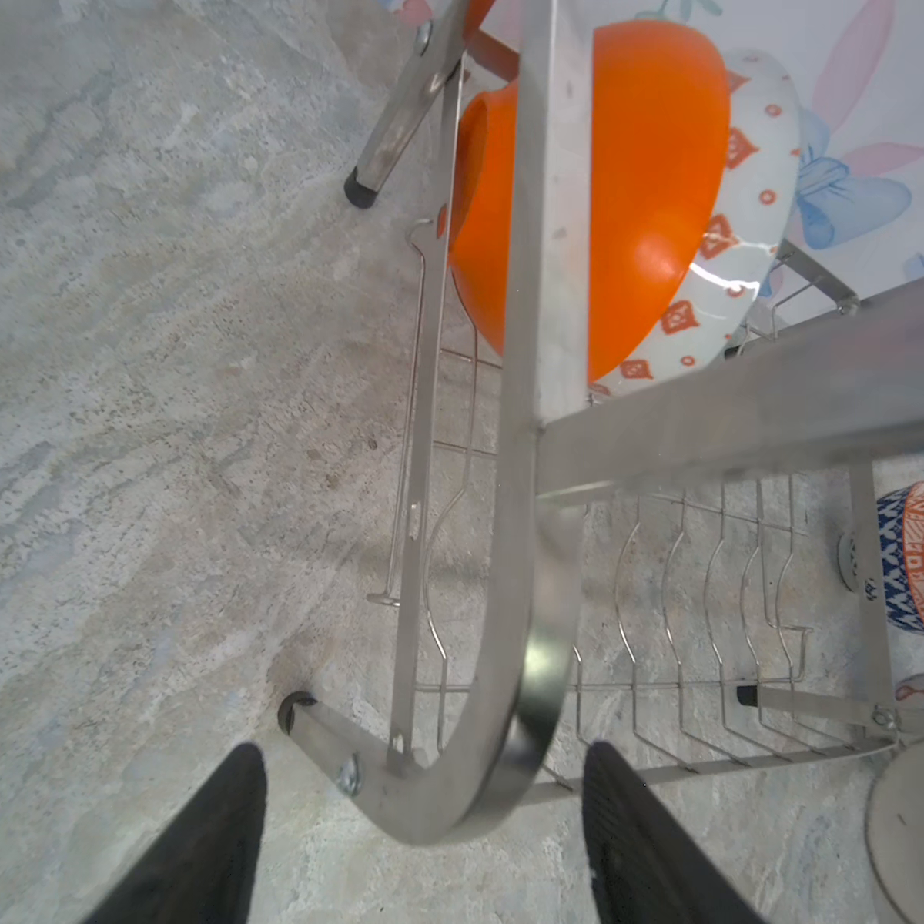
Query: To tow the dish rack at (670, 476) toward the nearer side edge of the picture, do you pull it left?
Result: no
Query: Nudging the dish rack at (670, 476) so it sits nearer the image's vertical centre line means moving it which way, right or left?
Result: left
